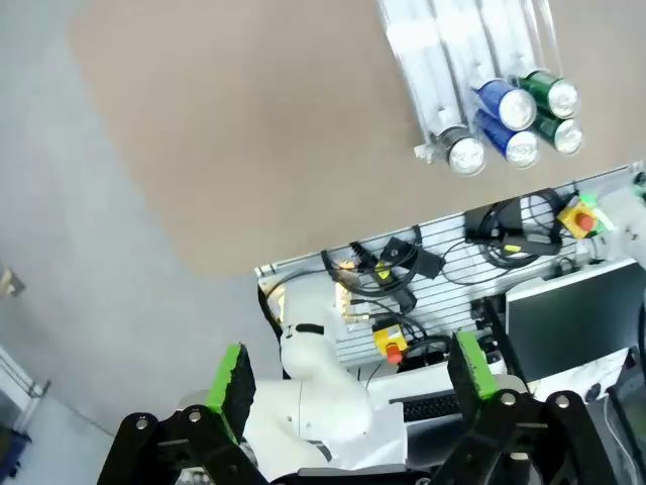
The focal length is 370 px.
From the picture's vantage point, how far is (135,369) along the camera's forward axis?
239.4 centimetres

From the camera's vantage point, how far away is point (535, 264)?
2.730 feet

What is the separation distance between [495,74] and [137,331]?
2.39 metres

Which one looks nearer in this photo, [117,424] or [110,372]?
[110,372]

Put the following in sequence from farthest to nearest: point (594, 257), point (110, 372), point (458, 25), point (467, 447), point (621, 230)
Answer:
point (110, 372) → point (594, 257) → point (621, 230) → point (458, 25) → point (467, 447)

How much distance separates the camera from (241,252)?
67.5 cm

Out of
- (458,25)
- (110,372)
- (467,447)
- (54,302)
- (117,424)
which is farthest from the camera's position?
(117,424)

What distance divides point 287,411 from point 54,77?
1774mm

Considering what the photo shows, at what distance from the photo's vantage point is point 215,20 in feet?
1.48

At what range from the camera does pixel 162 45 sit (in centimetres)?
46.8

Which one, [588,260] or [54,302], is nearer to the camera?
[588,260]

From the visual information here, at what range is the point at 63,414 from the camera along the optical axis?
2.85 m

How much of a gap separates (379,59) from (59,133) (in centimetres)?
171.8

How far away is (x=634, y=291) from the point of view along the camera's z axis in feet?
2.52

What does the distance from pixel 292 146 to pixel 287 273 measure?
0.38 metres

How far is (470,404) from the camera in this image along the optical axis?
10.3 centimetres

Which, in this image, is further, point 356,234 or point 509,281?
point 509,281

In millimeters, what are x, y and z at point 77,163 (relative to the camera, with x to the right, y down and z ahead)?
(-1239, -424, 1522)

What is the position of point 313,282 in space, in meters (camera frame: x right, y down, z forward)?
(-0.021, 0.081, 0.838)

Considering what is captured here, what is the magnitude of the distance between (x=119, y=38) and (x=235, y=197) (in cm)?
34.4

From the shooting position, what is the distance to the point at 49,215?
5.552ft

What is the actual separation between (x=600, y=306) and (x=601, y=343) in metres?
0.15

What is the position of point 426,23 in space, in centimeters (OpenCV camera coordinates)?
(14.8, -31.8, 44.0)
